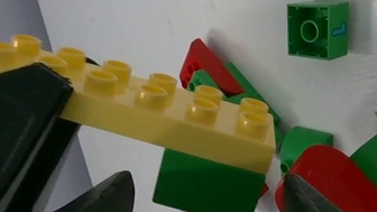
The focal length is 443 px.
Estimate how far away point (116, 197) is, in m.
0.13
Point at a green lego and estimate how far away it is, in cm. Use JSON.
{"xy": [208, 183], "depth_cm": 13.2}
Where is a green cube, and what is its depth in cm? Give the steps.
Pixel: (319, 28)
Endpoints: (287, 30), (348, 30)
Size in the image = 348 - 287 = 61 px
Actual size: about 3.6 cm
Distance = focal length * actual size / size in the image = 443 * 3.6 / 61 = 26.1 cm
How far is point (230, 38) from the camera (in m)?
0.34
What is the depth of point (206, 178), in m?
0.13
